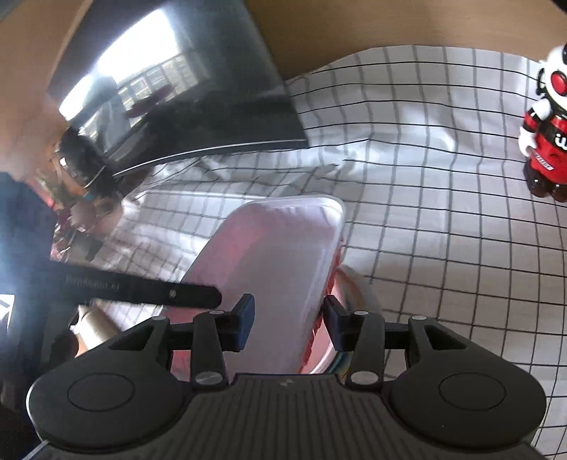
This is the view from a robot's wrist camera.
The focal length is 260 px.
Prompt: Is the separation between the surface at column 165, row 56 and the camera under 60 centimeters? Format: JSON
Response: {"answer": true}

